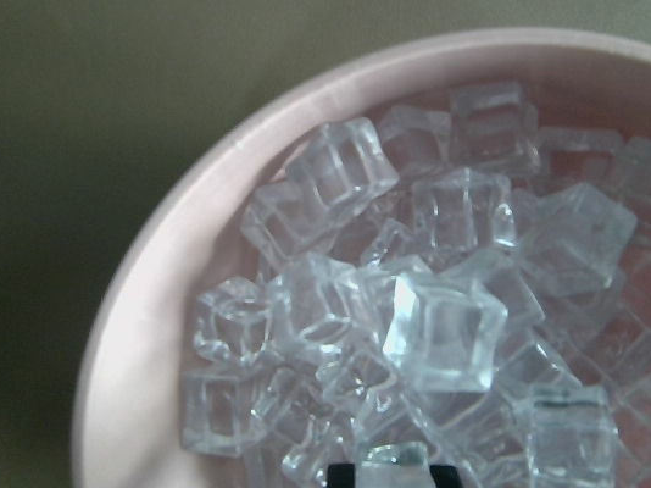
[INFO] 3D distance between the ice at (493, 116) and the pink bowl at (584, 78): 27 mm
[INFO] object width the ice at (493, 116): 24 mm
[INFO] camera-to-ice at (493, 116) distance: 156 mm
